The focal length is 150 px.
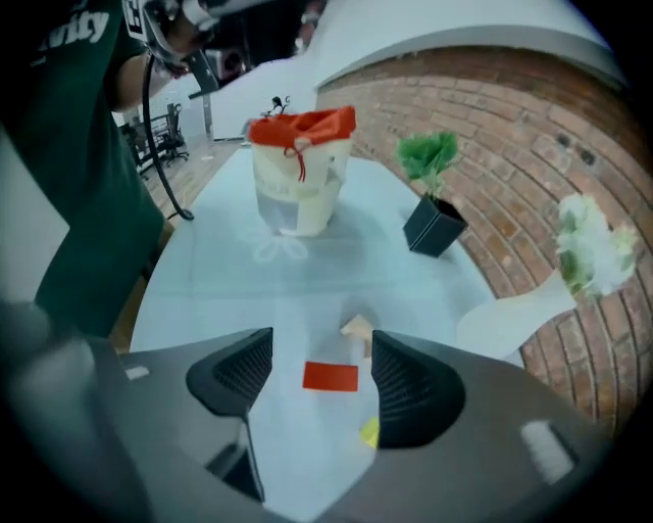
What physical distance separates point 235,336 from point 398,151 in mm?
399

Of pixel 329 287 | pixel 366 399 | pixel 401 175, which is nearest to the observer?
pixel 366 399

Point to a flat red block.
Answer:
(332, 378)

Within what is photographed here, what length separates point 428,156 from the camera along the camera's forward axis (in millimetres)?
243

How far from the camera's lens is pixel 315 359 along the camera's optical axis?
186 mm

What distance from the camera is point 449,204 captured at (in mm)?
314

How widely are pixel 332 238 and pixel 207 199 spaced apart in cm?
36.6

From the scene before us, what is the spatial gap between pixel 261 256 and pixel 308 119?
0.307 m

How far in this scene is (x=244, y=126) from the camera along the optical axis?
2.899m

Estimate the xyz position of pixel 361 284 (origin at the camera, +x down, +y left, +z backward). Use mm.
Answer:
(47, -68, -272)

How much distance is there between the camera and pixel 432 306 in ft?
0.858

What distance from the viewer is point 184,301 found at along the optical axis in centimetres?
19.5

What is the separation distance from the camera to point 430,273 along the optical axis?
31.7cm

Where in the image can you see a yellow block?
(368, 432)

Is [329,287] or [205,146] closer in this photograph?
[329,287]

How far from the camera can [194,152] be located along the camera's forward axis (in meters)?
2.589

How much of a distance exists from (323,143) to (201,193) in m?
0.419

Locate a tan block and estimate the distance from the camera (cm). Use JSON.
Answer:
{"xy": [357, 328], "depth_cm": 19.5}

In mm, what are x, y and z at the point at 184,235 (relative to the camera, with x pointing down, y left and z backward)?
(-51, 311, -274)
